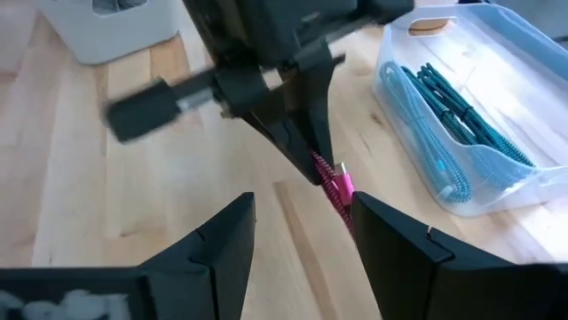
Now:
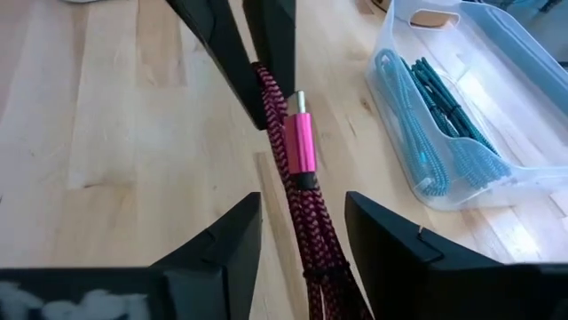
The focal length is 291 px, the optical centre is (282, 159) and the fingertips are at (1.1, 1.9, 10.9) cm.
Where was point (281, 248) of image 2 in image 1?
[311, 275]
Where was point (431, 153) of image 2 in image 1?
[449, 159]
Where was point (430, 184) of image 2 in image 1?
[452, 191]
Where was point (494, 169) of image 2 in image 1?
[518, 170]
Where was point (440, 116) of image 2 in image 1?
[453, 121]
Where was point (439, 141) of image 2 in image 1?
[456, 148]
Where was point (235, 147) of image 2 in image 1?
[255, 179]
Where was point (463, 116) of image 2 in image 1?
[477, 117]
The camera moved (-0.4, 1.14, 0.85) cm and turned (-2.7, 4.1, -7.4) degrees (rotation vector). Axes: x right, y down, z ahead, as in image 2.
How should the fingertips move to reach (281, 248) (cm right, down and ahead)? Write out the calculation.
In image 1: (311, 275)
Lens distortion: small
Corrected for the turn = (311, 275) rotated by (2.7, -4.1, 7.4) degrees = (276, 260)
Disparity in y = 260 - 248 = 12 px
Pixels from centre = 260 - 159 = 101 px
Depth = (focal length * move down - pixels from centre * move ahead) / disparity = (291 * 1.14 - 101 * 0.85) / 12 = (331.74 - 85.85) / 12 = 245.89 / 12 = 20.5 cm
Right of the camera = (x - centre x) * depth / focal length = (281 - 282) * 20.5 / 291 = -0.1 cm
Down from the camera = (y - centre y) * depth / focal length = (248 - 159) * 20.5 / 291 = 6.3 cm
From the fingertips = (right, down, depth) - fingertips = (-0.1, 6.3, 20.5) - (1.1, 1.9, 10.9) = (-1.2, 4.4, 9.6) cm
Would the fingertips close on that exact spot? no
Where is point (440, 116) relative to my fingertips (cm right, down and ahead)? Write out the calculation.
In image 1: (453, 121)
Lens distortion: small
Corrected for the turn = (453, 121) rotated by (2.7, -4.1, 7.4) degrees = (431, 129)
Disparity in y = 129 - 116 = 13 px
Pixels from centre = 129 - 159 = -30 px
Depth = (focal length * move down - pixels from centre * move ahead) / disparity = (291 * 1.14 - (-30) * 0.85) / 13 = (331.74 - (-25.5)) / 13 = 357.24 / 13 = 27.5 cm
Right of the camera: about 15.1 cm
Down from the camera: about -4.1 cm
From the fingertips = (right, down, depth) - fingertips = (15.1, -4.1, 27.5) - (1.1, 1.9, 10.9) = (14.0, -6.0, 16.6) cm
Would the fingertips close on that exact spot? no
